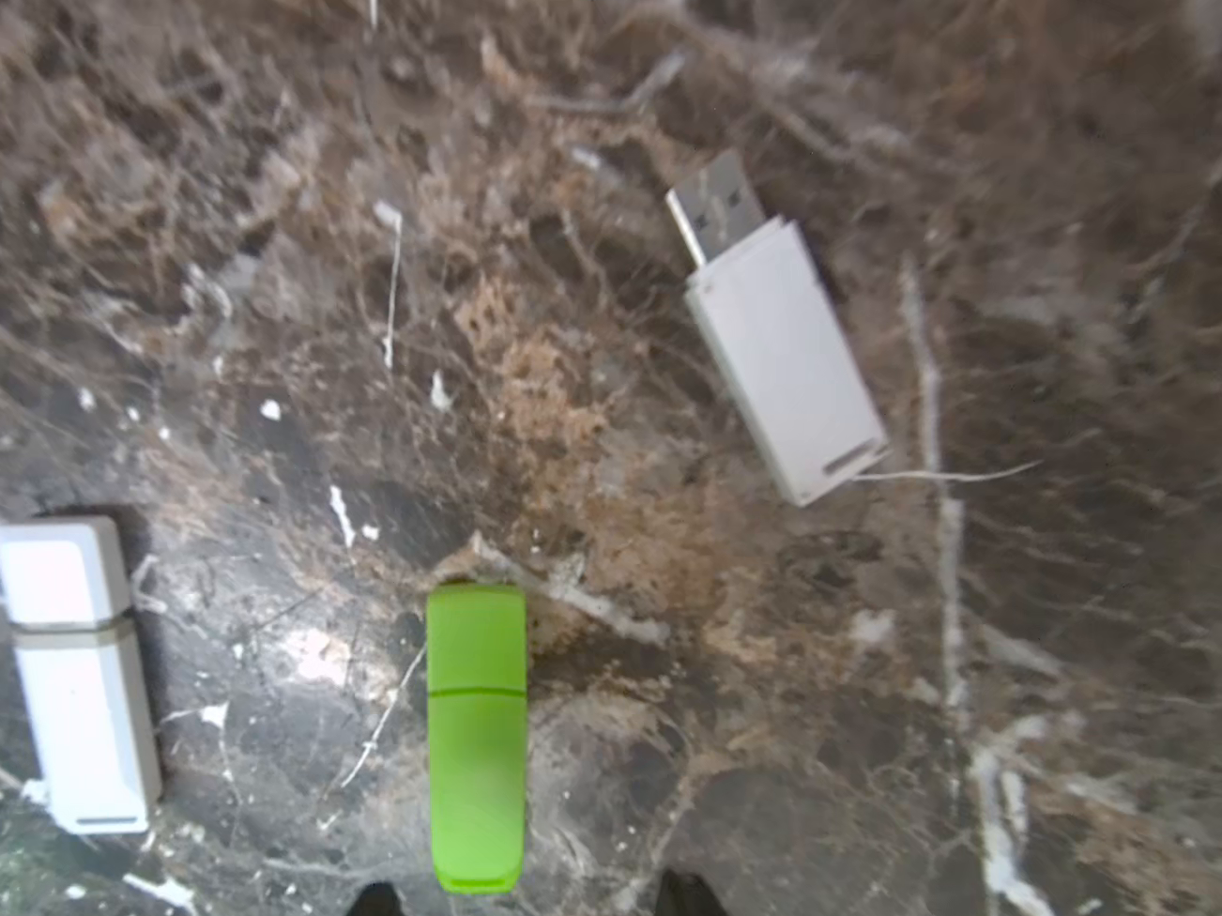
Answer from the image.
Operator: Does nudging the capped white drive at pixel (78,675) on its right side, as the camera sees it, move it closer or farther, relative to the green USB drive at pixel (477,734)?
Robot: farther
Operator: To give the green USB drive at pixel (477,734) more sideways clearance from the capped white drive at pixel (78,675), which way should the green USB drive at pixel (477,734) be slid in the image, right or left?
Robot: right
